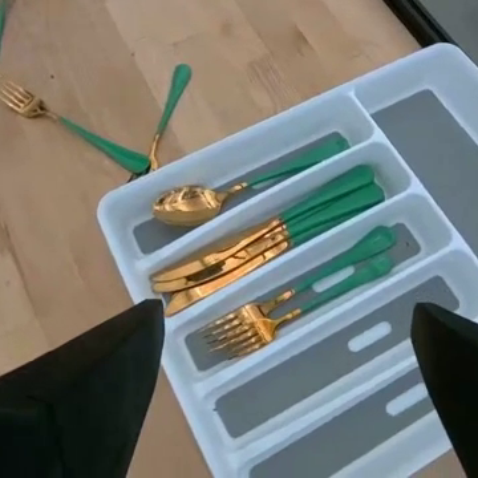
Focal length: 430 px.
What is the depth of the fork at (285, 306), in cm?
38.9
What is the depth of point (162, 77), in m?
0.475
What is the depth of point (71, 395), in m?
0.061
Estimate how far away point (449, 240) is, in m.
0.362
